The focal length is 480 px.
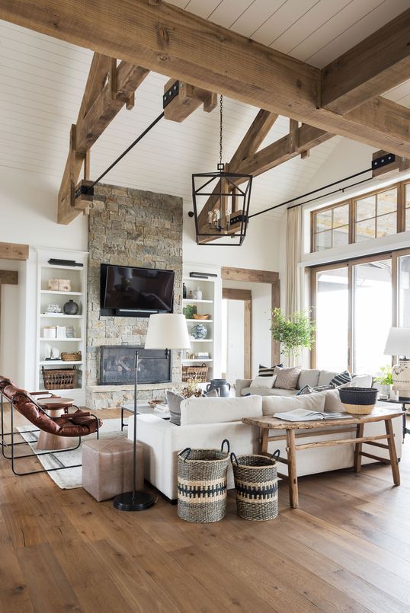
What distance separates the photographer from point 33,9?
221 centimetres

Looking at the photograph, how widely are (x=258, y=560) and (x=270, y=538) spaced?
0.33 m

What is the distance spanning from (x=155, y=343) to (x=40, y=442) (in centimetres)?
238

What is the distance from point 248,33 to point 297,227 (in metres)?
7.39

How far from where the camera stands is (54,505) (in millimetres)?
3671

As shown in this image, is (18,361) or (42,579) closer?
(42,579)

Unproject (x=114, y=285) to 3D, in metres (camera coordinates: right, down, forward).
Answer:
(-1.56, -0.37, 8.35)

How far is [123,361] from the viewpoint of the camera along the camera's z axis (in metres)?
8.44

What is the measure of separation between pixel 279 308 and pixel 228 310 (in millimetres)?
2653

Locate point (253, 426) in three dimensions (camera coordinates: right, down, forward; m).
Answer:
(0.41, 1.01, 4.05)

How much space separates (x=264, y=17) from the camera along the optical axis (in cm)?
264

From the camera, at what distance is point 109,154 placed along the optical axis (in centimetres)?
807

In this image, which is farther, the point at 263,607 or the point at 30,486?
the point at 30,486

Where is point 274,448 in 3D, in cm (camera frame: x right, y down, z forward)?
(61, 124, 420)

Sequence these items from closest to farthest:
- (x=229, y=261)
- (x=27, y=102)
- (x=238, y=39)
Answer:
1. (x=238, y=39)
2. (x=27, y=102)
3. (x=229, y=261)

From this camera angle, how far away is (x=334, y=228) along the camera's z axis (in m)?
9.36

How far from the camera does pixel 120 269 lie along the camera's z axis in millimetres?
8406

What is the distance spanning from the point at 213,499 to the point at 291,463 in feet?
2.29

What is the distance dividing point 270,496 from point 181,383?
18.9ft

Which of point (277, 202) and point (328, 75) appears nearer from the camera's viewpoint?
point (328, 75)

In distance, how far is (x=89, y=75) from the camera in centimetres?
622

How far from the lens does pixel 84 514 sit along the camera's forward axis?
137 inches

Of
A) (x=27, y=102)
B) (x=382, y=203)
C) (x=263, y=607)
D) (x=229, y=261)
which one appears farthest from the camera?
(x=229, y=261)
